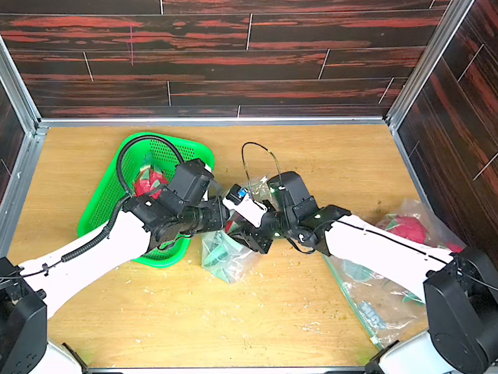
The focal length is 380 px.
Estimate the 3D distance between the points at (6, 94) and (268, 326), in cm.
96.2
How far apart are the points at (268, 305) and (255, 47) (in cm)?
66.1
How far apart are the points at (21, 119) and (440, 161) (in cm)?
124.9
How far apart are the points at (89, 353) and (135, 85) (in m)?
0.720
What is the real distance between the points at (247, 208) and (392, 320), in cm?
42.8
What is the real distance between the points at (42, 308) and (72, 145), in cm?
82.8
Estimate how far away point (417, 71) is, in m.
1.084
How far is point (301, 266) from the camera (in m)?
0.927
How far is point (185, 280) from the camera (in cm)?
90.5
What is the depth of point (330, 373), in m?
0.768
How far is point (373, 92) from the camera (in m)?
1.184
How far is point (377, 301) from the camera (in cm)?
86.3
